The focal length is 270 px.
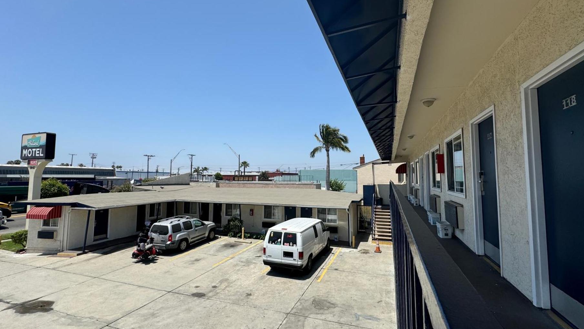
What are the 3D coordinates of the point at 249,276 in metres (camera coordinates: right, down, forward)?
(-1.67, 4.46, 11.12)

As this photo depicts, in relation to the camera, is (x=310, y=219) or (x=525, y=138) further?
(x=310, y=219)

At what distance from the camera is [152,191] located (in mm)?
23593

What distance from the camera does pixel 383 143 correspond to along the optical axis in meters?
12.2

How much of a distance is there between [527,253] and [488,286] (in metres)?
0.76

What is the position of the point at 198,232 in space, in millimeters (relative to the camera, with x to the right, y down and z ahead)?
(-5481, 3978, 16386)

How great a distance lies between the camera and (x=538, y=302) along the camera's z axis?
275 centimetres

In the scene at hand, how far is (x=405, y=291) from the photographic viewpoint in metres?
1.77

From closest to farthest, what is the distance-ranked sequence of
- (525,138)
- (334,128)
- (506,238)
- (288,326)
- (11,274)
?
(525,138), (506,238), (288,326), (11,274), (334,128)

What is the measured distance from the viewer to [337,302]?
8708mm

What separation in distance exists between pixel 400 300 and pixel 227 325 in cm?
618

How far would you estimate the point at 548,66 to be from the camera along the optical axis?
2.42m

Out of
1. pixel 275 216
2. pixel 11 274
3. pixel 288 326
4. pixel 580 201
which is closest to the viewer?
pixel 580 201

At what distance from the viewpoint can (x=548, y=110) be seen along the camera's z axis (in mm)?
2640

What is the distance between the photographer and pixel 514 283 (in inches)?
127

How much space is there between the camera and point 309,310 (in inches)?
320

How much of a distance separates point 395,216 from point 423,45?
228 centimetres

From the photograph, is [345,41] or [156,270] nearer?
[345,41]

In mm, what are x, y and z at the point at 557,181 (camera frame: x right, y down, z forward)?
(2479, 162, 2523)

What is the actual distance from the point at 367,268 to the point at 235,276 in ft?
18.5

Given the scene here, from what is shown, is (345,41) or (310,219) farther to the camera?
(310,219)

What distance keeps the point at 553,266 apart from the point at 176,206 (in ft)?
78.6

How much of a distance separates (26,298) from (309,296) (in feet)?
29.8
